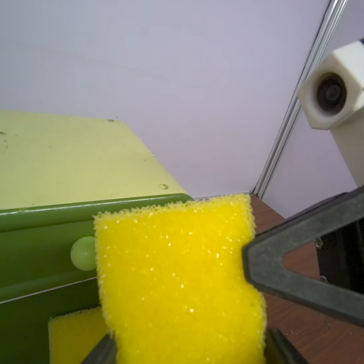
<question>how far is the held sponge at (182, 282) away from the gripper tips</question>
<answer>3.1 centimetres</answer>
